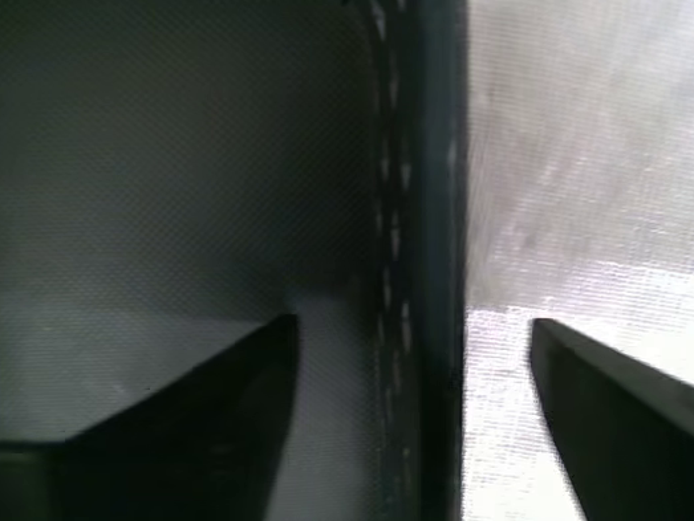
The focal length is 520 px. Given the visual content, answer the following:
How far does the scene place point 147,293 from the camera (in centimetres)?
11.9

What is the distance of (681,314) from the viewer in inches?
4.71

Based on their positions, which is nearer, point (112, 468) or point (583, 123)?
point (112, 468)

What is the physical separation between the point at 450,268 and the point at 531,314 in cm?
6.7

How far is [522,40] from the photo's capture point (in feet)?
0.348

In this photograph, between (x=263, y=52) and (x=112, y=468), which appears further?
(x=263, y=52)

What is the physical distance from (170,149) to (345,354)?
60mm

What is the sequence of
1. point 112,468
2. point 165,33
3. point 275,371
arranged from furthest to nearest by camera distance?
1. point 165,33
2. point 275,371
3. point 112,468

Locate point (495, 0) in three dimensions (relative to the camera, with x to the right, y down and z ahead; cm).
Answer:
(3.1, -5.5, 10.4)

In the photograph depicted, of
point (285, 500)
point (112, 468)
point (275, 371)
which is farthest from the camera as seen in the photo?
point (285, 500)

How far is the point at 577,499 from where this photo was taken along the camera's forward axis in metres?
0.085

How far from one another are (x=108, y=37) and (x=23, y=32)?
0.057 feet

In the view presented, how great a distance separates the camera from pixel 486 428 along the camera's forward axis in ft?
0.415

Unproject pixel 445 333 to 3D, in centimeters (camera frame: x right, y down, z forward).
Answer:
(1.2, 0.9, 6.2)

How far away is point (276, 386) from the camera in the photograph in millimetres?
87

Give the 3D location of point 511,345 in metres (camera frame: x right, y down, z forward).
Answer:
(0.039, 0.020, 0.122)

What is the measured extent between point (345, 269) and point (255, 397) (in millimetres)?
46

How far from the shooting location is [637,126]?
0.110m

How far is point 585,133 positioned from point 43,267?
0.409 ft

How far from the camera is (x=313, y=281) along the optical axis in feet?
0.386

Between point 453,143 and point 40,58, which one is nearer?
point 453,143

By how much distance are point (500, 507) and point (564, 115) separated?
0.321 ft

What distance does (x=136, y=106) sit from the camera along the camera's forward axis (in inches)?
4.31
